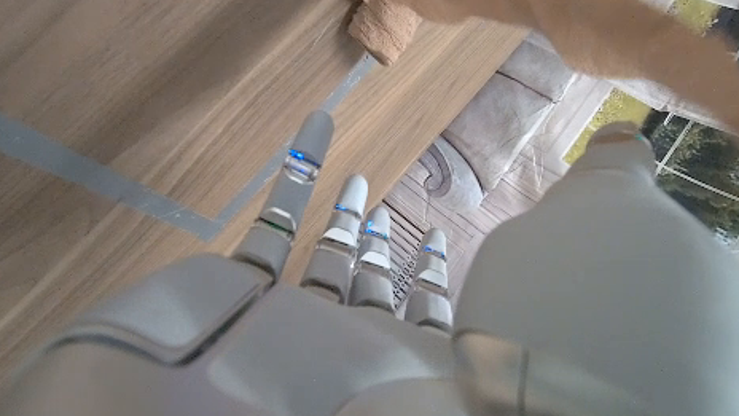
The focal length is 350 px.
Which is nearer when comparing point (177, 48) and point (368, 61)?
point (177, 48)

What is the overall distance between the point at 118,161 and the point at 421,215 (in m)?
0.436

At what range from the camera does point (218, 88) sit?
287 mm

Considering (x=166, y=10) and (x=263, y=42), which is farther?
(x=263, y=42)

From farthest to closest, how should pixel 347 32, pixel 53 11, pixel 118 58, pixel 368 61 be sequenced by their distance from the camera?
1. pixel 368 61
2. pixel 347 32
3. pixel 118 58
4. pixel 53 11

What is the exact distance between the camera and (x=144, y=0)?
0.224 meters

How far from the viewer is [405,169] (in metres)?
0.607

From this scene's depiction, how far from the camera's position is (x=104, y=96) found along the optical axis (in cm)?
23.8

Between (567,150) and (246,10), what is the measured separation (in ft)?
1.691

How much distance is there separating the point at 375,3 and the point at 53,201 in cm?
27.4

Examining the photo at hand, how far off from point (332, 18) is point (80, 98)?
0.191 m

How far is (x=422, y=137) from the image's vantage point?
0.584 meters

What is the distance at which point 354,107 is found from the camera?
416mm

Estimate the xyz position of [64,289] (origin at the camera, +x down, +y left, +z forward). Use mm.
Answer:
(59, 234, 294)

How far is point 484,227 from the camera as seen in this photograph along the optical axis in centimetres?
57.8

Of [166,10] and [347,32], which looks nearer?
[166,10]

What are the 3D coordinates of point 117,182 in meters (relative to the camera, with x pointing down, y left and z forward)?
(-0.016, 0.180, 0.274)

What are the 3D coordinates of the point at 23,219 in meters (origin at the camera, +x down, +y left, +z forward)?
(0.007, 0.219, 0.247)

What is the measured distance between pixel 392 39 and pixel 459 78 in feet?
0.839

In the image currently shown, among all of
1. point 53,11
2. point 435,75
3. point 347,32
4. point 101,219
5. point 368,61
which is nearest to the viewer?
point 53,11

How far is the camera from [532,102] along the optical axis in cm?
60.9

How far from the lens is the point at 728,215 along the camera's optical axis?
455 mm

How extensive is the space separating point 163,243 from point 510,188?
496 mm
